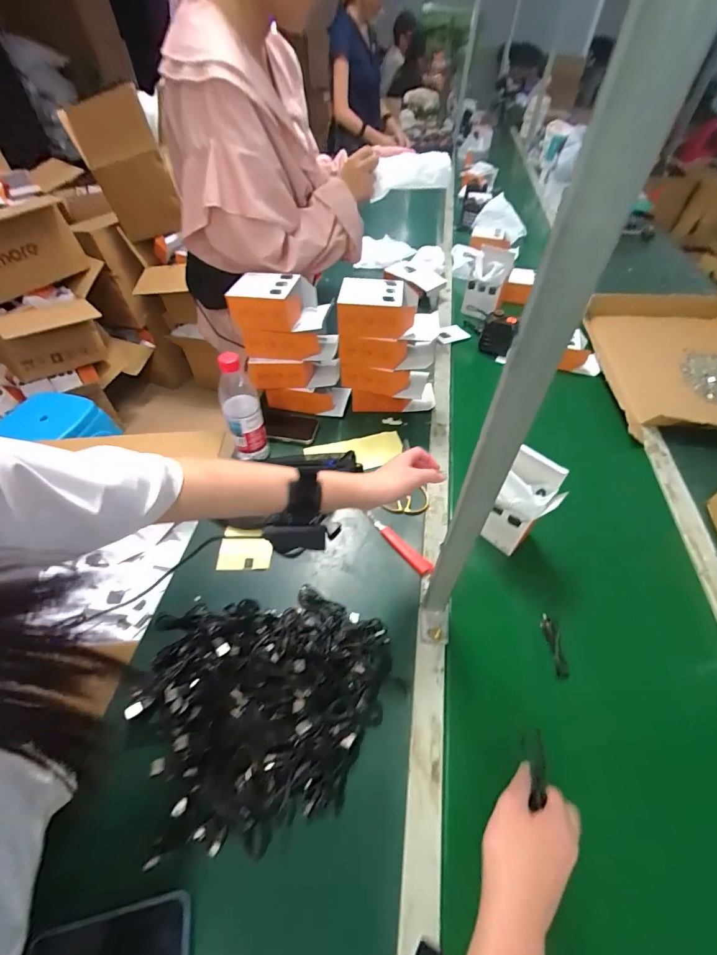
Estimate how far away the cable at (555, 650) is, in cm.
54.7
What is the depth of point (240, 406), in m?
0.66
